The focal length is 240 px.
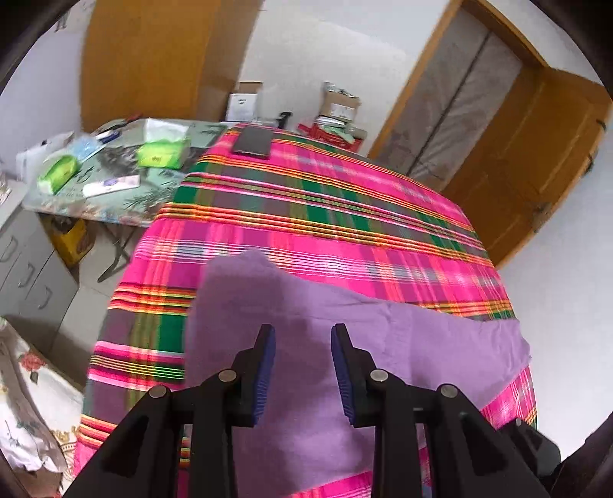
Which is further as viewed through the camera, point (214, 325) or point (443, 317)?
point (443, 317)

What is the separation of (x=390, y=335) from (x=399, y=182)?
0.483 metres

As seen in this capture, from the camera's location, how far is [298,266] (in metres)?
0.290

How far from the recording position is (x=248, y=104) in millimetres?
1101

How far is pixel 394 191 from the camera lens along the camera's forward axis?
0.528 metres

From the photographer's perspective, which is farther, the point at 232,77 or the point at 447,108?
the point at 447,108

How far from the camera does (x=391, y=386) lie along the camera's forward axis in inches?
2.73

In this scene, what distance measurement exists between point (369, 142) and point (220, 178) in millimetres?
1362

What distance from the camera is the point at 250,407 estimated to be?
65 mm

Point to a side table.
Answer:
(114,199)

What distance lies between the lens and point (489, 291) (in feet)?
1.419

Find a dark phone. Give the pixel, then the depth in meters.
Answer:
(252,142), 0.436 meters

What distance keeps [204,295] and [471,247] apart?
25.42 inches

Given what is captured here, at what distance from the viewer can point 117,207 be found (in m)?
0.393

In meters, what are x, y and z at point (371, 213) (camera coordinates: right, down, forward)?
(0.128, -0.103, 0.423)

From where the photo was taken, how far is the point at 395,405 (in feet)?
0.198

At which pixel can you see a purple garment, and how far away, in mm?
[369,329], 243 mm

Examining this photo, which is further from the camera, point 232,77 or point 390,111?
point 390,111

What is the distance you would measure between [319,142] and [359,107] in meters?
0.953

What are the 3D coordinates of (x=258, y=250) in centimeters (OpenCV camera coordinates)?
(-5.5, -2.1, 28.3)

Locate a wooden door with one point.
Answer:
(536,161)
